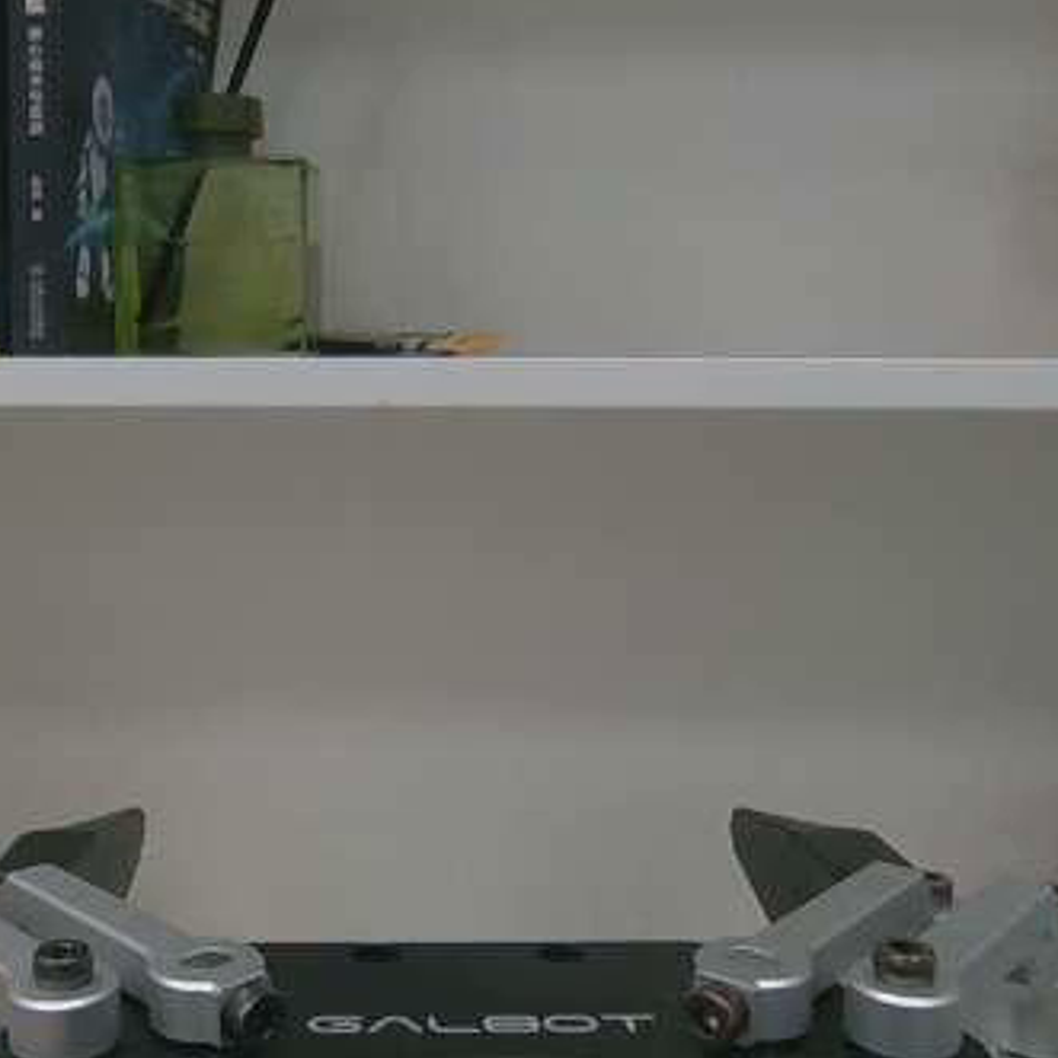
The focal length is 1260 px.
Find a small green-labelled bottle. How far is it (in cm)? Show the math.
Pixel: (218, 247)
Edge pixels: (116, 223), (314, 223)
Size in the image = 314 - 116 = 198 px
Physical size ≈ 9.1 cm
Distance = focal length * physical size / size in the image = 1260 * 9.1 / 198 = 57.9 cm
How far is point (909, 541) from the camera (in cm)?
70.6
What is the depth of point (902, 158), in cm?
67.6
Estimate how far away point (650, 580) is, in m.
0.716
